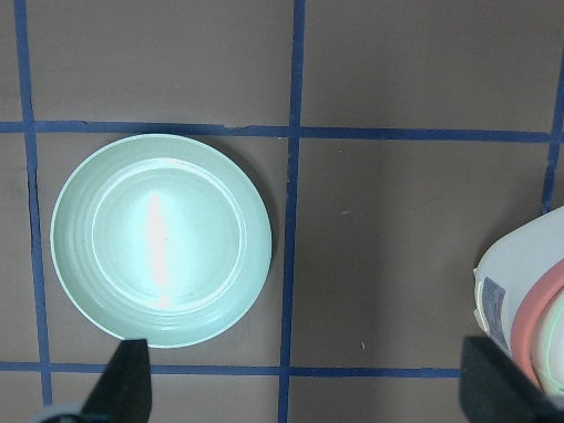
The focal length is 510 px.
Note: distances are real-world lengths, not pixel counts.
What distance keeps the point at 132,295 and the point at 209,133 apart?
17.1 cm

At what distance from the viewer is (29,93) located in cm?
46.2

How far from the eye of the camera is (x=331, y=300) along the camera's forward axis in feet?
1.629

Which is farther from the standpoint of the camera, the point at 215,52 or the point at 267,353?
the point at 267,353

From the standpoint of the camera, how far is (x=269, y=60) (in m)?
0.469

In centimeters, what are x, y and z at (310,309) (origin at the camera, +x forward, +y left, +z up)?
(49.7, -2.8, -9.5)

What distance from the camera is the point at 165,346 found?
1.583ft

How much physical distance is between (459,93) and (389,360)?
263 mm

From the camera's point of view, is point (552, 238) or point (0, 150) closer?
point (552, 238)

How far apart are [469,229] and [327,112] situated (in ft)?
0.575

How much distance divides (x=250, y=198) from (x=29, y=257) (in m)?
0.219

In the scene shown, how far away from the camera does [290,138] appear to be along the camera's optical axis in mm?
478

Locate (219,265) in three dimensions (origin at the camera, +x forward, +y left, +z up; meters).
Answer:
(0.485, 0.059, -0.051)

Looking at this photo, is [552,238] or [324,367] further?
[324,367]

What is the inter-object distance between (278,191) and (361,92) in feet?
0.387

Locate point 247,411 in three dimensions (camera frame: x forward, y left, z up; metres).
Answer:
(0.505, 0.034, -0.200)

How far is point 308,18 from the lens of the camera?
466 mm

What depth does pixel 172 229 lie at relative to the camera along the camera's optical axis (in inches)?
18.84

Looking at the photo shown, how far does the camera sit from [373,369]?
50.7 centimetres

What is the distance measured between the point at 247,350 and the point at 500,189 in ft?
0.938

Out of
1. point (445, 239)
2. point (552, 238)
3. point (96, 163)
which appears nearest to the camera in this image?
point (552, 238)

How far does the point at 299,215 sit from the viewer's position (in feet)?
1.594

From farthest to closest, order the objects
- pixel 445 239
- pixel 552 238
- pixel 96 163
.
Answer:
pixel 445 239 → pixel 96 163 → pixel 552 238
